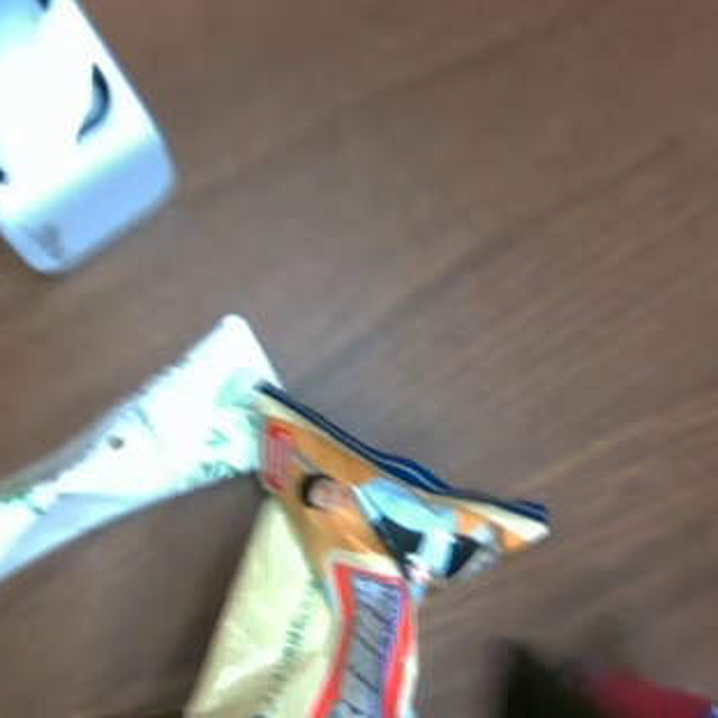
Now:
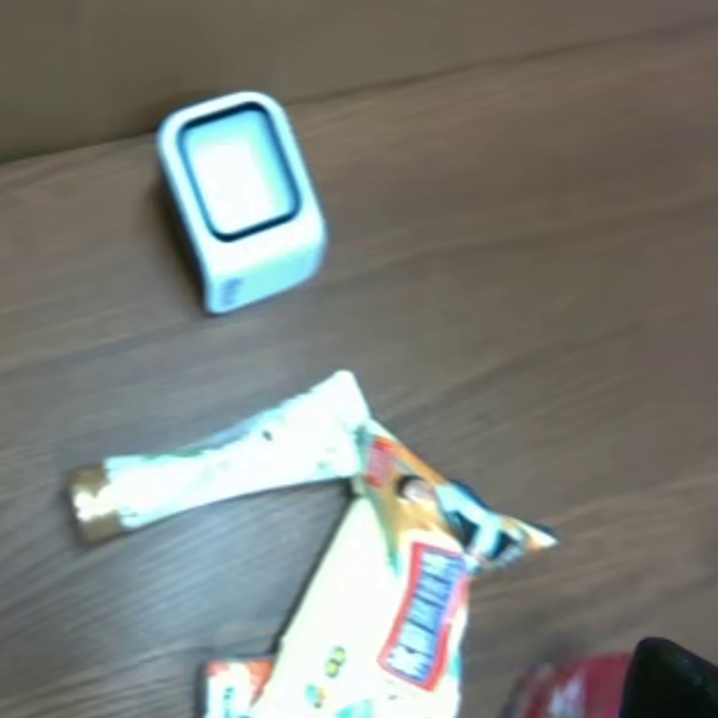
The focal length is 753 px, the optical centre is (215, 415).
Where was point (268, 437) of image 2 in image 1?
[120, 445]
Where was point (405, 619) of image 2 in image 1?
[344, 667]
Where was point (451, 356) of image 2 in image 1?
[393, 256]
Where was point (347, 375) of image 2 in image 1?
[238, 321]
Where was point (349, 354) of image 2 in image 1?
[248, 284]
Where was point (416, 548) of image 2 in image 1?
[343, 572]
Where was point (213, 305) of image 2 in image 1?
[38, 264]
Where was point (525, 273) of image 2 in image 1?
[492, 103]
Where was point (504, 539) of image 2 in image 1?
[463, 544]
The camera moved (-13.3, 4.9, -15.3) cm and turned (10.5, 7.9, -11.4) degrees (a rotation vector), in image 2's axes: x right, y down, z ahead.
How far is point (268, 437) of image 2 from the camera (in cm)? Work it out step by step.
Match in image 1: (120, 445)
Lens distortion: small
Without the rotation = (120, 445) rotated by (-10.5, -7.9, 11.4) degrees = (-10, 557)
Parallax in x = -10 - 268 = -278 px
Pixels from centre = -10 - 215 = -225 px
Depth = (focal length × move right - pixels from centre × move ahead) / parallax = (753 × (-13.3) - (-225) × (-15.3)) / (-278) = (-10014.9 - 3442.5) / (-278) = -13457.4 / (-278) = 48.4 cm
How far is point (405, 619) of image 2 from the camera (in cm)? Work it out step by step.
Match in image 1: (344, 667)
Lens distortion: small
Without the rotation = (344, 667) rotated by (-10.5, -7.9, 11.4) degrees = (175, 841)
Parallax in x = 175 - 405 = -230 px
Pixels from centre = 175 - 215 = -40 px
Depth = (focal length × move right - pixels from centre × move ahead) / parallax = (753 × (-13.3) - (-40) × (-15.3)) / (-230) = (-10014.9 - 612) / (-230) = -10626.9 / (-230) = 46.2 cm
